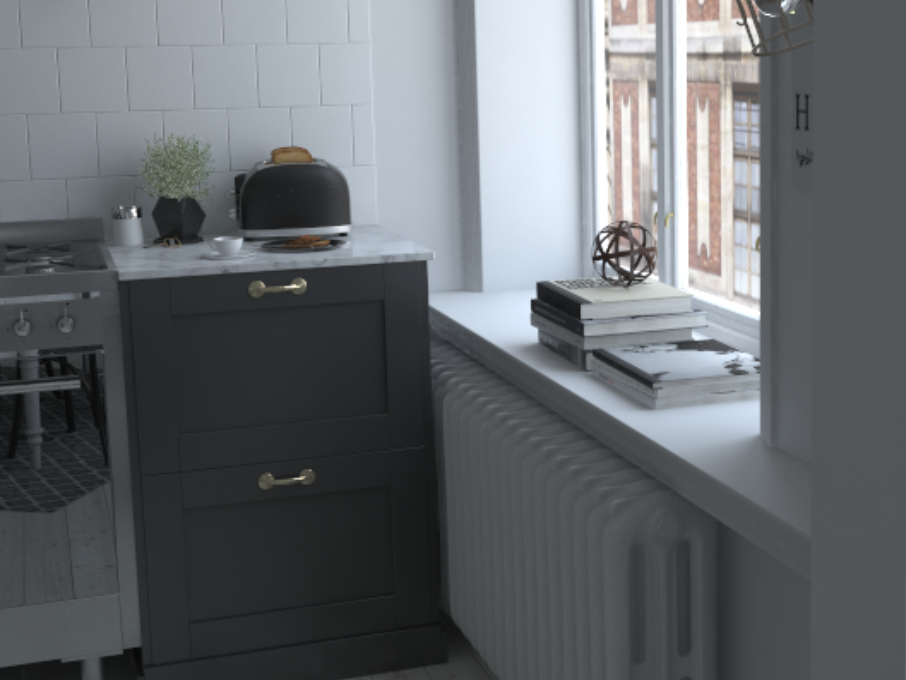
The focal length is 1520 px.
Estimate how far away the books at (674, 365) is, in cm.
304.4
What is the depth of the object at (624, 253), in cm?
339.3
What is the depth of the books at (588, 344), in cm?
338.8
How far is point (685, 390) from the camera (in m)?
3.034
